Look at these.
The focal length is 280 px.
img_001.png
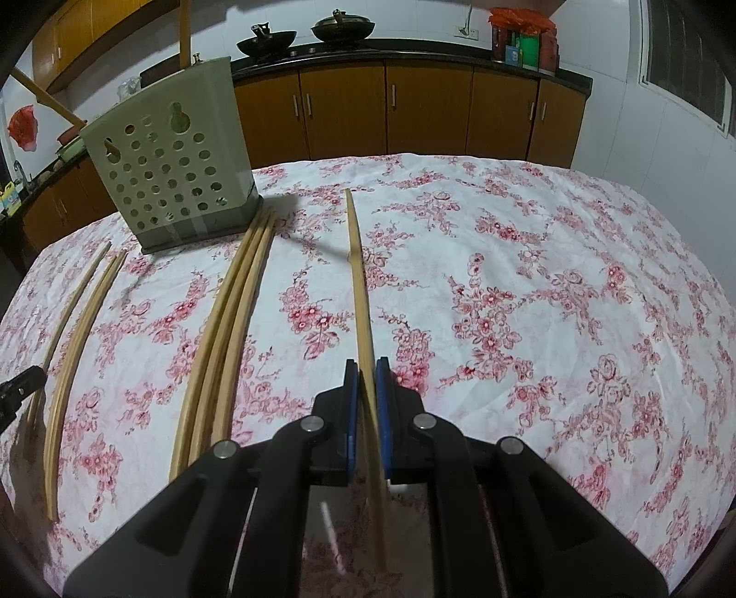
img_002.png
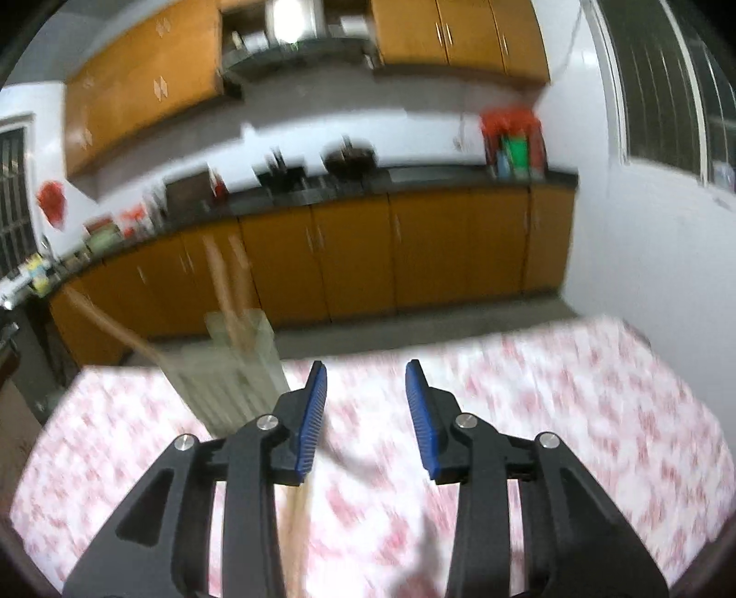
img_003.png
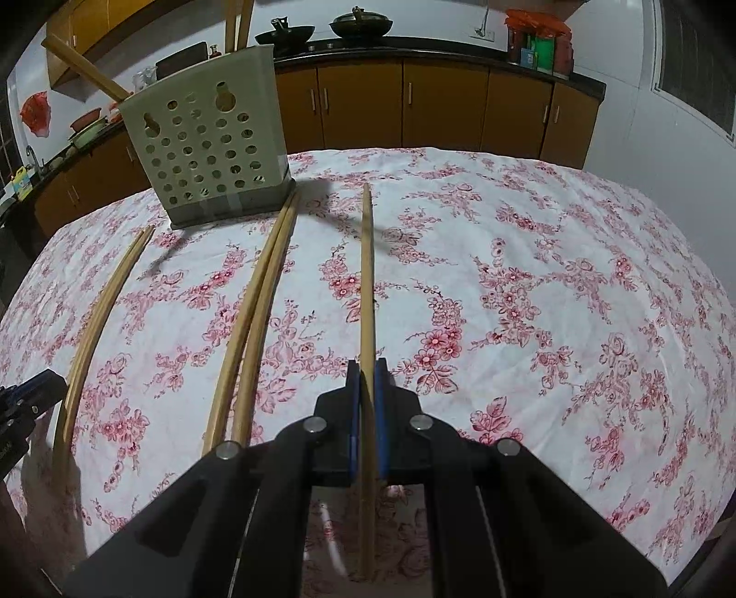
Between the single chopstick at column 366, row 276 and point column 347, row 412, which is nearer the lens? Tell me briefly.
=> Closer: point column 347, row 412
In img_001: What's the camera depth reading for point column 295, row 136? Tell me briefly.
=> Its depth is about 1154 millimetres.
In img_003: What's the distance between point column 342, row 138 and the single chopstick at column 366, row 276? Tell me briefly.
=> roughly 1299 millimetres
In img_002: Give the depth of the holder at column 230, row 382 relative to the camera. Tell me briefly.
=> Roughly 257 millimetres from the viewpoint.
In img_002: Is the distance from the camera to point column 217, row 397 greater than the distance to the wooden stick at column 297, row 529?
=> Yes
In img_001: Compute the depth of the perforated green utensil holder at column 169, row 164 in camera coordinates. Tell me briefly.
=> That's 158 millimetres.
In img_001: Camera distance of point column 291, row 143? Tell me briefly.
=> It's roughly 1179 millimetres from the lens.
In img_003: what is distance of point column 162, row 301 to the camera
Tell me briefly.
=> Depth: 169 millimetres.
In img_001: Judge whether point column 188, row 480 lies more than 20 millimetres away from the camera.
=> Yes
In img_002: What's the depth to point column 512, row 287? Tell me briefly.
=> The depth is 1579 millimetres.
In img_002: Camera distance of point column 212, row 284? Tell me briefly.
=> Close to 1445 millimetres.
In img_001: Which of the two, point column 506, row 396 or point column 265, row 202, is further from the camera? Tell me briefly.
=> Point column 265, row 202 is deeper.
